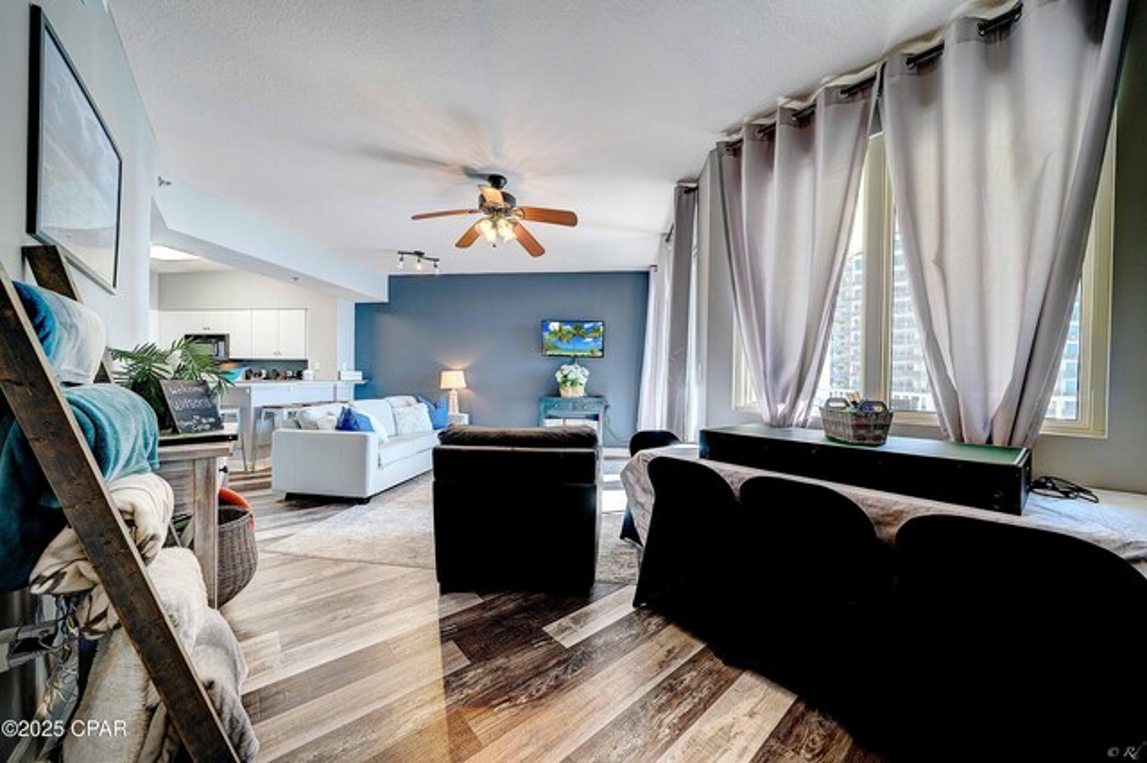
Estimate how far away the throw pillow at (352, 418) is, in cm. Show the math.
Edge pixels: (336, 423), (374, 427)
Actual size ≈ 34.5 cm
Size in the image = √((374 − 336)² + (427 − 423)²) = 38 px
Focal length ≈ 400 px
Distance = focal length × actual size / size in the image = 400 × 34.5 / 38 = 363.2 cm
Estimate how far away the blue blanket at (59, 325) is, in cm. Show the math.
Edge pixels: (13, 281), (92, 382)
Actual size ≈ 27.4 cm
Size in the image = √((92 − 13)² + (382 − 281)²) = 128 px
Distance = focal length × actual size / size in the image = 400 × 27.4 / 128 = 85.6 cm
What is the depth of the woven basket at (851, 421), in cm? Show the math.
Edge pixels: (820, 414), (892, 420)
Actual size ≈ 26.7 cm
Size in the image = √((892 − 820)² + (420 − 414)²) = 72 px
Distance = focal length × actual size / size in the image = 400 × 26.7 / 72 = 148.3 cm
